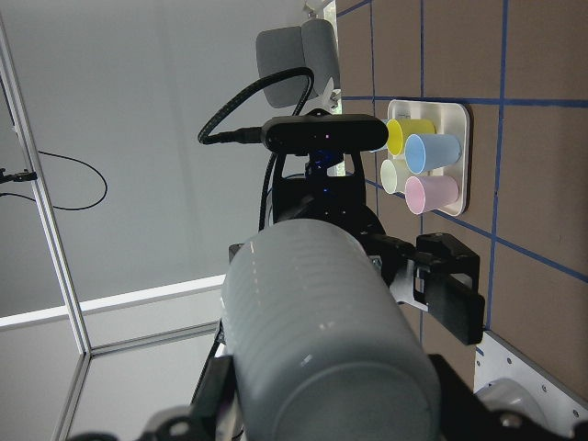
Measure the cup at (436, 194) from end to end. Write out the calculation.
Physical span ~ 10.0 cm
Opposite edges: (405, 195), (457, 194)
Span in pixels = sqrt((457 - 405)**2 + (195 - 194)**2) = 52 px
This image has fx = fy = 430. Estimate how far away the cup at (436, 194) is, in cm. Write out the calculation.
Depth = focal length * physical span / span in pixels = 430 * 10.0 / 52 = 82.7 cm
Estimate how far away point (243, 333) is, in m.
0.13
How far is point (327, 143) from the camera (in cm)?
29.2
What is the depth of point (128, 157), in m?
2.18
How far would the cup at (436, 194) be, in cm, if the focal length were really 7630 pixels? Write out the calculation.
Depth = focal length * physical span / span in pixels = 7630 * 10.0 / 52 = 1467.3 cm
